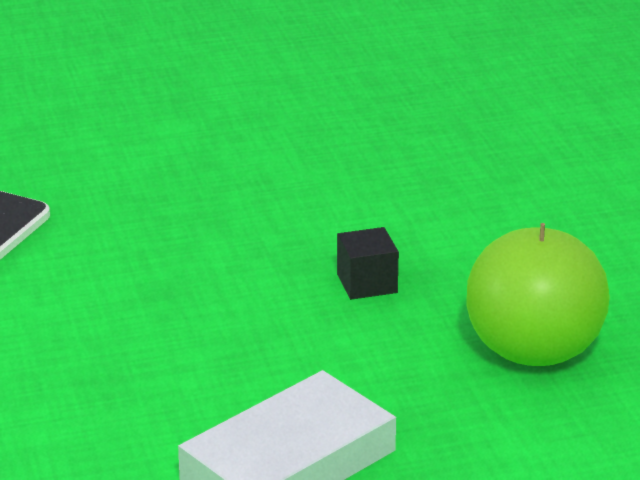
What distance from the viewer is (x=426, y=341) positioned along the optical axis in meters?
1.048

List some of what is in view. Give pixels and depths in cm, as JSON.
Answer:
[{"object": "block", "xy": [367, 263], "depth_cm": 107.4}]

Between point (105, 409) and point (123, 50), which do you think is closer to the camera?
point (105, 409)

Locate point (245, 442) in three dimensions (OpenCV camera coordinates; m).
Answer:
(-0.037, 0.102, 0.929)

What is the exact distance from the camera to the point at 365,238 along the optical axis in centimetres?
108.8

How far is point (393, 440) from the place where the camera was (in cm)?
95.6

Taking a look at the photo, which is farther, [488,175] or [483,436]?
[488,175]

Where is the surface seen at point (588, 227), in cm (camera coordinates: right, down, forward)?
(16.8, -0.8, 115.6)

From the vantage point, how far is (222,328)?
1.059 m

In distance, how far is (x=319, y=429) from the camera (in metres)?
0.939

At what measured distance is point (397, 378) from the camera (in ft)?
3.336

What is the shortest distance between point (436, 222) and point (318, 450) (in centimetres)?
27.5

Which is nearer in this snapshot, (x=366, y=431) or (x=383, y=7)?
(x=366, y=431)

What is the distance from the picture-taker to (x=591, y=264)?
1000mm

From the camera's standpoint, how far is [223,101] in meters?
1.304

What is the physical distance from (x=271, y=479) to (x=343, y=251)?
21.5 cm

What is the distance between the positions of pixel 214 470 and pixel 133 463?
60mm

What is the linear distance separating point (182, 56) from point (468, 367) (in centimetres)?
43.9
